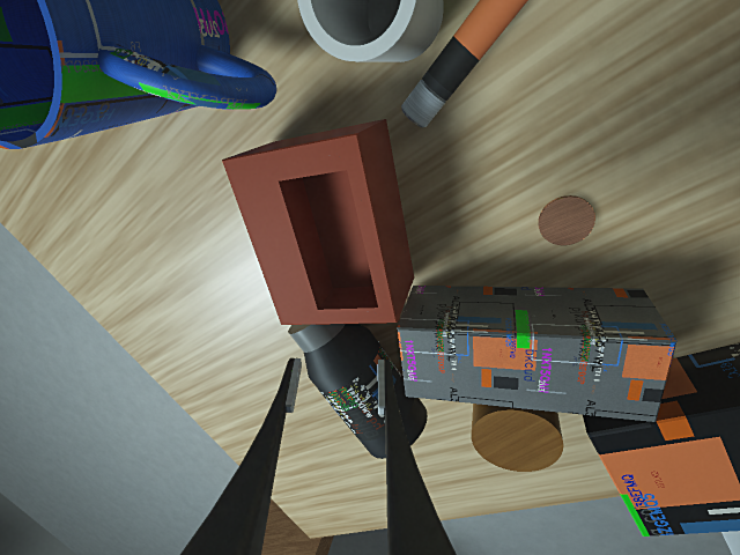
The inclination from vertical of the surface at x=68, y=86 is 2°.
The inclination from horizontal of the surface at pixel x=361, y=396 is 27°.
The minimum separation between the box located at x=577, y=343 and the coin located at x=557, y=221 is 22 mm.
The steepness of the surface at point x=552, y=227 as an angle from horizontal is 0°.
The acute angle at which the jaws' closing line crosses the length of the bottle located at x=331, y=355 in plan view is 54°.
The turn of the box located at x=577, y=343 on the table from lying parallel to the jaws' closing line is 9°.
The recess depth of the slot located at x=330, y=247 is 21 mm.
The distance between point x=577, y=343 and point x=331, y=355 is 113 mm.
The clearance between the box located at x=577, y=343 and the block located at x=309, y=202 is 4 mm.
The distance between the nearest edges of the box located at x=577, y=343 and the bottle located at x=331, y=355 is 11 mm.
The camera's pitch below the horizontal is 58°.
